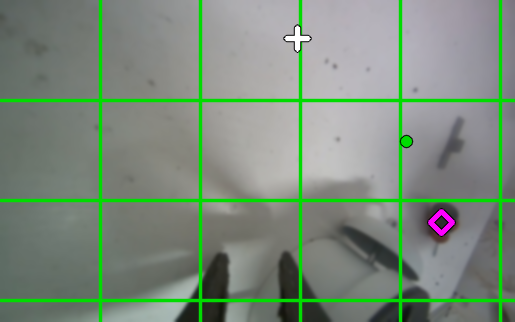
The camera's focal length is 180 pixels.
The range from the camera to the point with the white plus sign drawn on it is 0.085 metres.
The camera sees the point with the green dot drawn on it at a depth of 0.158 metres.
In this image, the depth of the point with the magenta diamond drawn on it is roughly 0.220 metres.
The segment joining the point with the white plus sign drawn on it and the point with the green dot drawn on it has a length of 0.141 metres.
